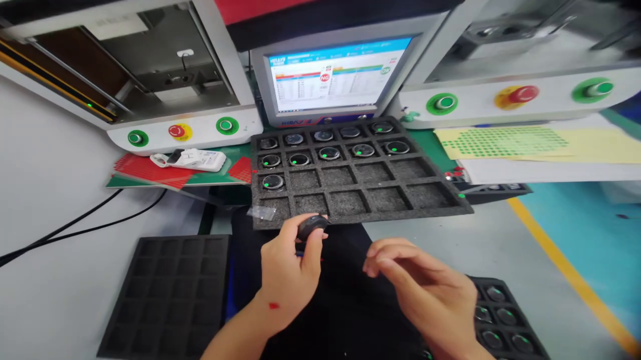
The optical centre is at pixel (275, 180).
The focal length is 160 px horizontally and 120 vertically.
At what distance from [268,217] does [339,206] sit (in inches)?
5.32

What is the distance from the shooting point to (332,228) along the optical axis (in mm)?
336

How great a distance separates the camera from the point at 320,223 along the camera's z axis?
0.184 metres

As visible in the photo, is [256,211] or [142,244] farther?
[142,244]

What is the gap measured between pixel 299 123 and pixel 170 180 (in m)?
0.389

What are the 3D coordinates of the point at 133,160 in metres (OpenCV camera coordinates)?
(-0.416, -0.078, 0.470)

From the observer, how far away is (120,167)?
472mm

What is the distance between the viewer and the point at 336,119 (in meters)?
0.399

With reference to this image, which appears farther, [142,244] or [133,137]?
[142,244]

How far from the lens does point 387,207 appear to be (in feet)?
0.939

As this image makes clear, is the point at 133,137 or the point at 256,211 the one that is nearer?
the point at 256,211

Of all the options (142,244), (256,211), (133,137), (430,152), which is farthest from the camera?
(142,244)

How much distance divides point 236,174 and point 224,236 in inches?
11.29

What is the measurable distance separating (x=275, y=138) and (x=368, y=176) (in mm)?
242

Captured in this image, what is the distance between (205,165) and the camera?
0.393 meters

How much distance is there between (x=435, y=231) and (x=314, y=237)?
109.0 centimetres

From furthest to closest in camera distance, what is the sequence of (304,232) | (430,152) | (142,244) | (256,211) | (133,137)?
(142,244)
(133,137)
(430,152)
(256,211)
(304,232)

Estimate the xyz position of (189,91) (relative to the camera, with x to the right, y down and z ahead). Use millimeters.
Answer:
(-223, -304, 413)

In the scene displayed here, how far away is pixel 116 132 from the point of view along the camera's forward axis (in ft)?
1.393

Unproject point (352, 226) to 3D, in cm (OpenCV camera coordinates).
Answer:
(17.7, 13.9, 36.8)

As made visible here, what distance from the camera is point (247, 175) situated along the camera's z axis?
387 millimetres

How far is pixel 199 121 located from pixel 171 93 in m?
0.132

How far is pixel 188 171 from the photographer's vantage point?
0.421 metres
